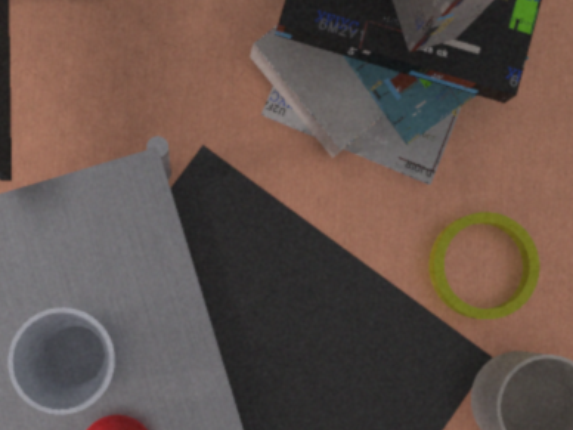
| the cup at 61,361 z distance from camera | 917 mm |
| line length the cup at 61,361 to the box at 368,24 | 361 mm |
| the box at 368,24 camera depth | 1022 mm |
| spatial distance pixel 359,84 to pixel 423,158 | 103 mm |
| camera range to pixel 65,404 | 833 mm |
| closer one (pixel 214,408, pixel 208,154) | pixel 214,408 |
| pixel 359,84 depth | 1073 mm |
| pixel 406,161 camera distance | 1130 mm |
